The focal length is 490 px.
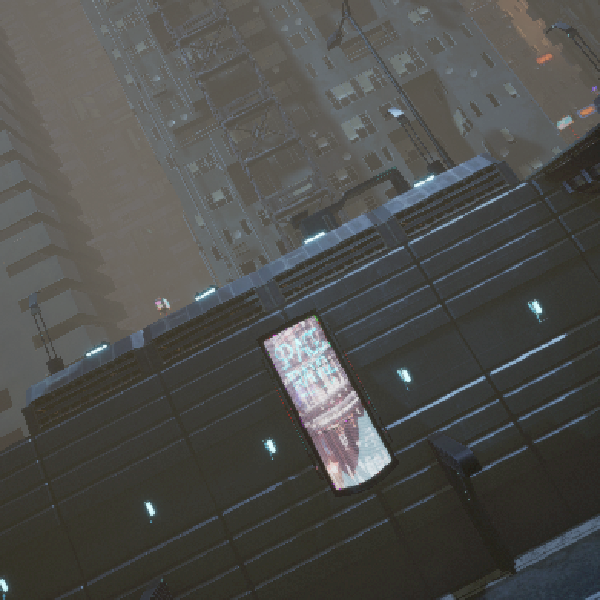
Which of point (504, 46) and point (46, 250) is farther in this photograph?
point (504, 46)

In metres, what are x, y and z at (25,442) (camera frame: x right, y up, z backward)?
(-11.78, -6.01, -20.62)

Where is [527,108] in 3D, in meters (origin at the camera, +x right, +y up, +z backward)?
(16.68, 14.50, -37.44)

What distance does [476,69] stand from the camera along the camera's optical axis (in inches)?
1483

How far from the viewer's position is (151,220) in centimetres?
6892

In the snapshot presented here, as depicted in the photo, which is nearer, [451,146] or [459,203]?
[459,203]

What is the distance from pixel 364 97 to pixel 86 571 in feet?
112

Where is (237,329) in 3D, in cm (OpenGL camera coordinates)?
(-285, -116, -2165)

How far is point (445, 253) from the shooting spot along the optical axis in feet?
71.3

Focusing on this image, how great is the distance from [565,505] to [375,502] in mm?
7088

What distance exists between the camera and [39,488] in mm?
20440

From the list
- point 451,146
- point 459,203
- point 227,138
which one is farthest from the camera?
point 451,146

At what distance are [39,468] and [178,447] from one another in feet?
19.7

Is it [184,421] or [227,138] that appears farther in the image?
[227,138]

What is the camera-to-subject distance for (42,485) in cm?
2050

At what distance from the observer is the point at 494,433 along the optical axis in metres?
21.1

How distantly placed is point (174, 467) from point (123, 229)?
180 ft

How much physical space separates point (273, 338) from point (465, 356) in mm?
7788

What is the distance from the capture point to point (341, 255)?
22231mm

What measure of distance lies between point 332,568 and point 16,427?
84.3 feet

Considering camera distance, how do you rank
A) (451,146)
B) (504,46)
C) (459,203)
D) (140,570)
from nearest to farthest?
(140,570) < (459,203) < (451,146) < (504,46)

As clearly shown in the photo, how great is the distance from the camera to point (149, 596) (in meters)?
18.7

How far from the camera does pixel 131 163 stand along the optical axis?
2744 inches
